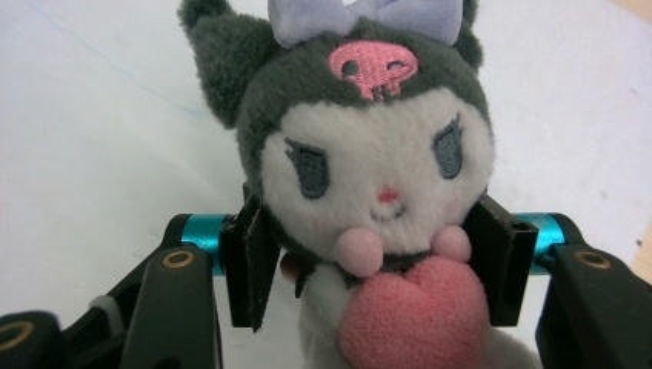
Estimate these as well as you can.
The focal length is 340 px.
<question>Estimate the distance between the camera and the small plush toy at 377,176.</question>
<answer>6.2 centimetres.</answer>
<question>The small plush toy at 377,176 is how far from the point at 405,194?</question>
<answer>0.7 centimetres.</answer>
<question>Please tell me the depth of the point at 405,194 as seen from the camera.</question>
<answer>6.4 centimetres.</answer>
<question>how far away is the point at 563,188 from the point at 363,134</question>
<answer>14.7 centimetres.</answer>
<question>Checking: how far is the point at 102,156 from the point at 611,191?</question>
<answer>24.0 centimetres.</answer>
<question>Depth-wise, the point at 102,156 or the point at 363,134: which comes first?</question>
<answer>The point at 363,134.</answer>
